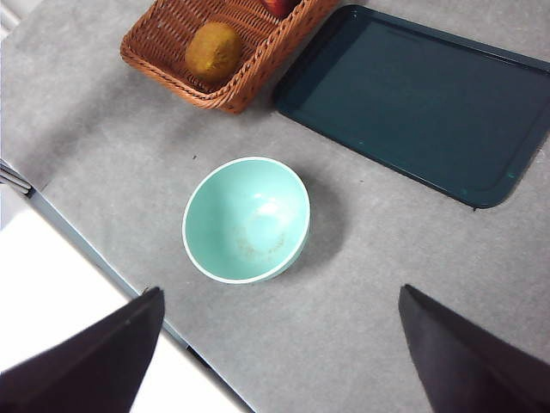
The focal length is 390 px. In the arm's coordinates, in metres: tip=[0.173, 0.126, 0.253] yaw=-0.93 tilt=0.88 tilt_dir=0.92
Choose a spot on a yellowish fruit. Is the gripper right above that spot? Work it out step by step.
Yellowish fruit: at (214, 52)
Going straight down, the gripper lands at: (368, 363)
Gap right in the image ≈ -0.142 m
Gap up in the image ≈ 0.339 m
Image right, in the arm's axes = (cos(yaw), sin(yaw)) = (cos(-0.93), sin(-0.93)) = (0.598, -0.802)
Image up, in the arm's axes = (-sin(yaw), cos(yaw)) = (0.802, 0.598)
Move = gap right · image right + gap up · image up = -0.142 · (0.598, -0.802) + 0.339 · (0.802, 0.598) = (0.187, 0.317) m
Target = tip + move = (0.173, 0.126) + (0.187, 0.317) = (0.360, 0.443) m
Length of the move = √(0.187² + 0.317²) = 0.368 m
Lined up (within 0.02 m)? 0.368 ≥ 0.02, so no
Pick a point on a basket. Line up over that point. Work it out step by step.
Basket: at (232, 95)
Going straight down, the gripper lands at: (368, 363)
Gap right in the image ≈ -0.107 m
Gap up in the image ≈ 0.252 m
Image right, in the arm's axes = (cos(yaw), sin(yaw)) = (cos(-0.93), sin(-0.93)) = (0.598, -0.802)
Image up, in the arm's axes = (-sin(yaw), cos(yaw)) = (0.802, 0.598)
Move = gap right · image right + gap up · image up = -0.107 · (0.598, -0.802) + 0.252 · (0.802, 0.598) = (0.138, 0.237) m
Target = tip + move = (0.173, 0.126) + (0.138, 0.237) = (0.311, 0.363) m
Length of the move = √(0.138² + 0.237²) = 0.274 m
Lined up to begin with (within 0.02 m)? 0.274 ≥ 0.02, so no
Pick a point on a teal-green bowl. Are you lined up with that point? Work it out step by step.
Teal-green bowl: at (247, 219)
Going straight down, the gripper lands at: (368, 363)
Gap right in the image ≈ -0.109 m
Gap up in the image ≈ 0.137 m
Image right, in the arm's axes = (cos(yaw), sin(yaw)) = (cos(-0.93), sin(-0.93)) = (0.598, -0.802)
Image up, in the arm's axes = (-sin(yaw), cos(yaw)) = (0.802, 0.598)
Move = gap right · image right + gap up · image up = -0.109 · (0.598, -0.802) + 0.137 · (0.802, 0.598) = (0.045, 0.169) m
Target = tip + move = (0.173, 0.126) + (0.045, 0.169) = (0.218, 0.295) m
Length of the move = √(0.045² + 0.169²) = 0.175 m
Lined up (within 0.02 m)? 0.175 ≥ 0.02, so no
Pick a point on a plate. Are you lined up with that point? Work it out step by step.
Plate: at (417, 98)
Going straight down, the gripper lands at: (368, 363)
Gap right in the image ≈ 0.074 m
Gap up in the image ≈ 0.251 m
Image right, in the arm's axes = (cos(yaw), sin(yaw)) = (cos(-0.93), sin(-0.93)) = (0.598, -0.802)
Image up, in the arm's axes = (-sin(yaw), cos(yaw)) = (0.802, 0.598)
Move = gap right · image right + gap up · image up = 0.074 · (0.598, -0.802) + 0.251 · (0.802, 0.598) = (0.246, 0.091) m
Target = tip + move = (0.173, 0.126) + (0.246, 0.091) = (0.419, 0.217) m
Length of the move = √(0.246² + 0.091²) = 0.262 m
Lined up (within 0.02 m)? 0.262 ≥ 0.02, so no
